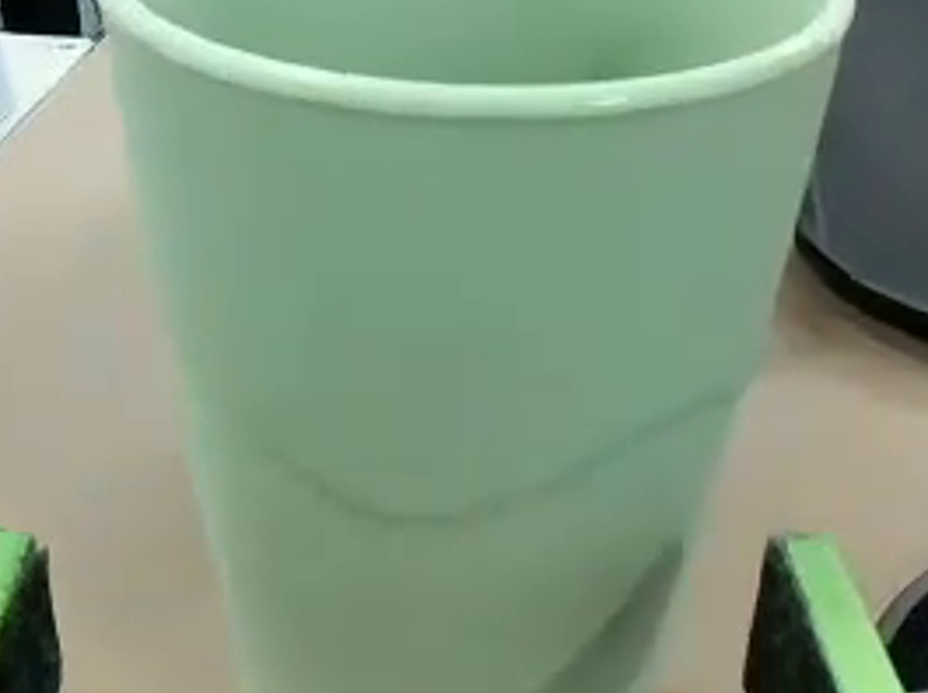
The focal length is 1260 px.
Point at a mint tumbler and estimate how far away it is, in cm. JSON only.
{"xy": [478, 113], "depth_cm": 10.9}
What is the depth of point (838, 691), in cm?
10.1
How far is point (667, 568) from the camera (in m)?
0.158
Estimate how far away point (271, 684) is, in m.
0.174
